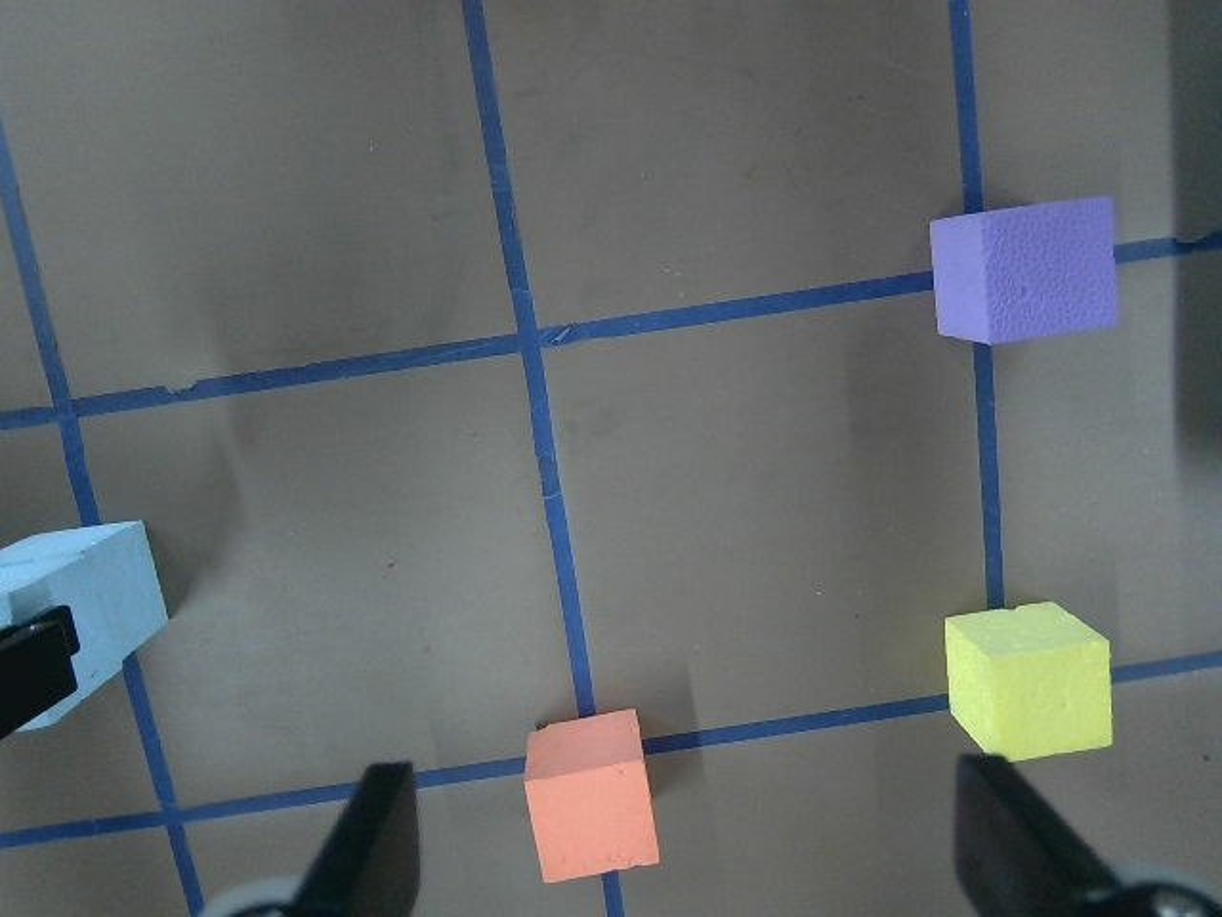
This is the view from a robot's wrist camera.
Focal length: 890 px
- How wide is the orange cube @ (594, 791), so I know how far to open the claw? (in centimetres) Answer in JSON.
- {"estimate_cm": 6.2}
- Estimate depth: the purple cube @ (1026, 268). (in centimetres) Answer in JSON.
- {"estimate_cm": 40.0}
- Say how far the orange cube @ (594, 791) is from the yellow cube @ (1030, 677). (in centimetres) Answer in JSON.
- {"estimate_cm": 22.5}
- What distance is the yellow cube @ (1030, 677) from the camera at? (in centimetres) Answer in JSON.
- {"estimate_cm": 44.2}
